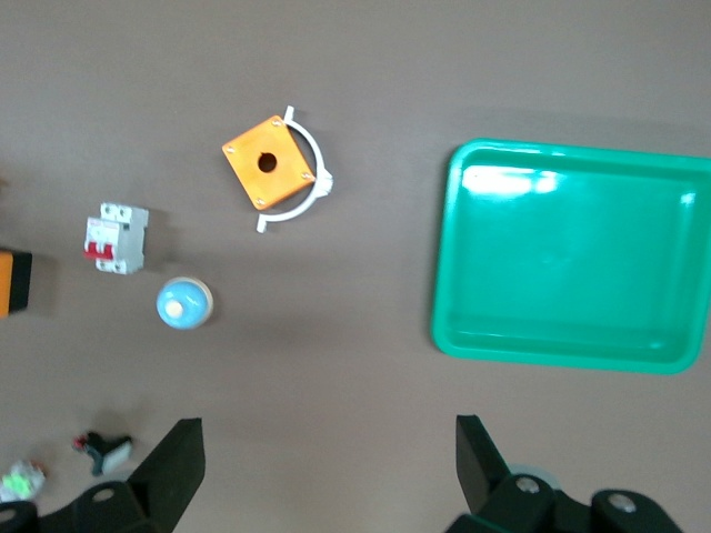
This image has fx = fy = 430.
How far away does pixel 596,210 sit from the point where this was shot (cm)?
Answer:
Around 52.3 centimetres
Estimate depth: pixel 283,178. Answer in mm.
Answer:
Around 461 millimetres
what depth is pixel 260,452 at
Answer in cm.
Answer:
Around 57.2 centimetres
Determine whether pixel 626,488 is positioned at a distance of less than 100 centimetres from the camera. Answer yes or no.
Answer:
Yes
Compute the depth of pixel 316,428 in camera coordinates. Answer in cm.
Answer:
Around 56.7 centimetres
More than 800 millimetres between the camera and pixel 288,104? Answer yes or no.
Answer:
No
